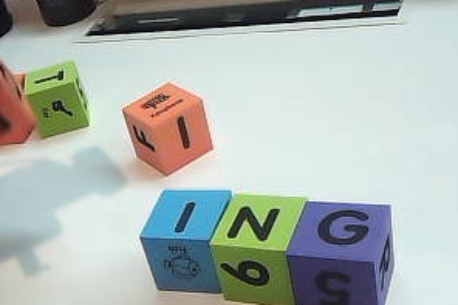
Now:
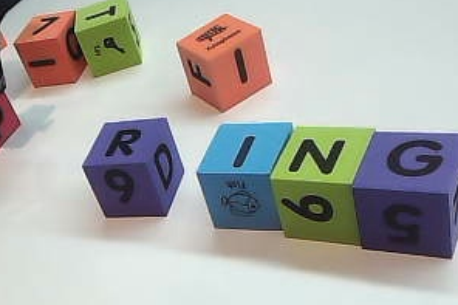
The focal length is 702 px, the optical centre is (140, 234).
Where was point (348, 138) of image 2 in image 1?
[283, 207]
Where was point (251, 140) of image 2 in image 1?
[192, 206]
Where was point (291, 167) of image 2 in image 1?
[229, 234]
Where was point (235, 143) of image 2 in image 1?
[177, 208]
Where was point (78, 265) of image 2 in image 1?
out of view
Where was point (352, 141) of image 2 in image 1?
[286, 210]
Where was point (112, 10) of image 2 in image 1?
[60, 74]
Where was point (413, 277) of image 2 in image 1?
out of view
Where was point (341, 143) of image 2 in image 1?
[276, 211]
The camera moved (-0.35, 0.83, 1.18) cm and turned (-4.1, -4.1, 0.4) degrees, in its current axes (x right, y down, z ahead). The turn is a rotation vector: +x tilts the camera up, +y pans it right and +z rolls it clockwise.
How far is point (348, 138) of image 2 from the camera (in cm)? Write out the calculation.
Same point in image 1: (283, 207)
Lens distortion: small
With the camera's turn undone = (283, 207) rotated by (4.1, 4.1, -0.4) degrees = (337, 154)
Parallax in y = 154 - 138 = 16 px
Pixels from centre = 154 - 234 = -80 px
Depth = (focal length * move down - pixels from centre * move ahead) / parallax = (702 * 0.83 - (-80) * 1.18) / 16 = (582.66 - (-94.4)) / 16 = 677.06 / 16 = 42.3 cm
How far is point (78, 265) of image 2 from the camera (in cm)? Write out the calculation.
Same point in image 1: out of view, so can't triangulate
Depth by eye: about 49.9 cm
